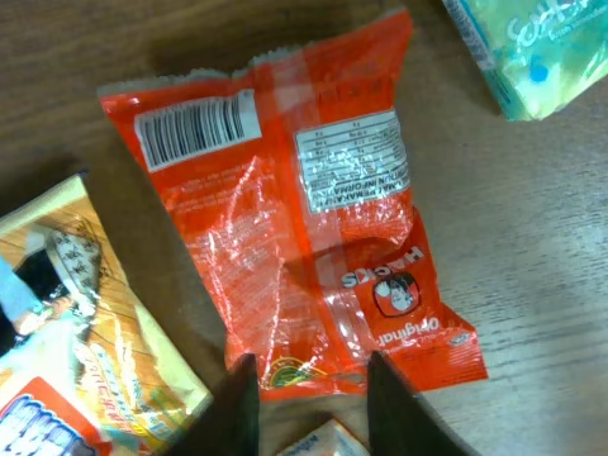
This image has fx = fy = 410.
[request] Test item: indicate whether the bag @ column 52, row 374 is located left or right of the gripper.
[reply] Left.
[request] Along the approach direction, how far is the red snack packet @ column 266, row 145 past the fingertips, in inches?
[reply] ~2.3in.
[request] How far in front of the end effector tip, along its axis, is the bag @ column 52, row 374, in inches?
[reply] ~2.1in.
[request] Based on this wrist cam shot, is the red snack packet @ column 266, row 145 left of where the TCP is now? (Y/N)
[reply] Y.
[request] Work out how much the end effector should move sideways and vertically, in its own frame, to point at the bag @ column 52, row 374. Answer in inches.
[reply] Left by 4.3in, down by 2.2in.
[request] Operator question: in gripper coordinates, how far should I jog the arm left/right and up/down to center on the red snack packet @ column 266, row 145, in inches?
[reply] Left by 0.6in, up by 1.5in.
